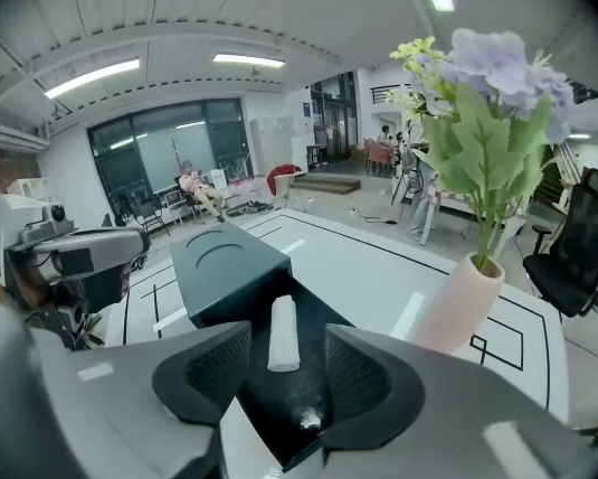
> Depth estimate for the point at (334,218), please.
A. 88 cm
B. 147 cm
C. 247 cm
C
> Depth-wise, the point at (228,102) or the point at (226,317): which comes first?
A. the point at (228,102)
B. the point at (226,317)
B
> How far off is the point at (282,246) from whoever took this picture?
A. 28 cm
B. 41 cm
B
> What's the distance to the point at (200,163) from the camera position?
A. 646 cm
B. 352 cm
B
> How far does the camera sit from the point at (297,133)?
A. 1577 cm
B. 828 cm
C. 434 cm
C
